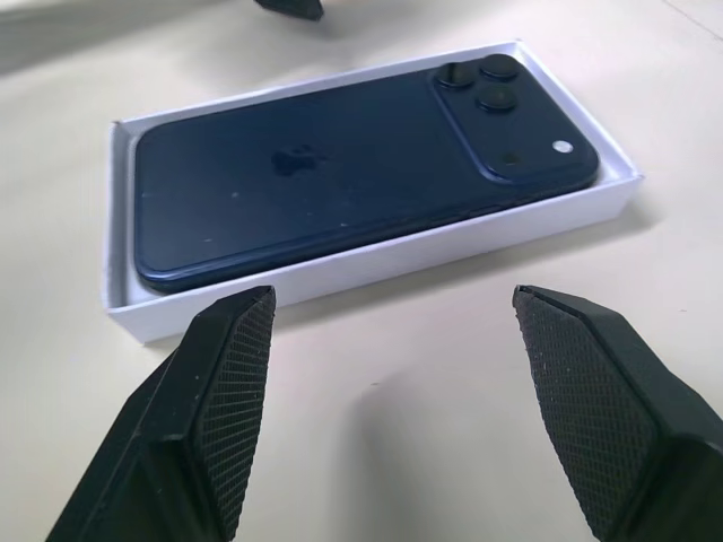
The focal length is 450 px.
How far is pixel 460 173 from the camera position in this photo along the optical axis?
161 mm

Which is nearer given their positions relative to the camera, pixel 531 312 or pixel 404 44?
pixel 531 312

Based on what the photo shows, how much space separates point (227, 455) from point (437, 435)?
0.08m

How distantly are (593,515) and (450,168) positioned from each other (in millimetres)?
121

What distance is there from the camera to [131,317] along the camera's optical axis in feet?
0.45

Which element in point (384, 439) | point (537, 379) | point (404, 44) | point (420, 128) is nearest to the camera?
point (537, 379)

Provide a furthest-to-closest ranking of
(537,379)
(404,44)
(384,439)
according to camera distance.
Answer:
(404,44) → (384,439) → (537,379)

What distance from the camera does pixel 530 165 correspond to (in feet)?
0.53

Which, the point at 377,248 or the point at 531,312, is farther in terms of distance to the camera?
the point at 377,248

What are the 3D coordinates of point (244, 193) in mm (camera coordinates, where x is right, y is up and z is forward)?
(-40, 28, 159)

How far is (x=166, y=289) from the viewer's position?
14.4 centimetres

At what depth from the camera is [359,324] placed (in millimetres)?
149

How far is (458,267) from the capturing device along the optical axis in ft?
0.53

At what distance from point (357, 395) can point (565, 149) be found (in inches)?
4.64

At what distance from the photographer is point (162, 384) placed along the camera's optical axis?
0.06m

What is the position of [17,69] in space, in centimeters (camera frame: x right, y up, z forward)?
(-19.9, 11.8, 25.9)

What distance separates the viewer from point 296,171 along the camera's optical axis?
0.16 meters

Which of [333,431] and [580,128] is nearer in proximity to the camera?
[333,431]

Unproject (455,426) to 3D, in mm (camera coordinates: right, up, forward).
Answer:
(28, -44, 126)

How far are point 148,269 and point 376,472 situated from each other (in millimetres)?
94

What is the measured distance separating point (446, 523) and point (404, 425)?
0.03 m

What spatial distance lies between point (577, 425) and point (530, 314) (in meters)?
0.03

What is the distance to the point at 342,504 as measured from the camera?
0.12 meters
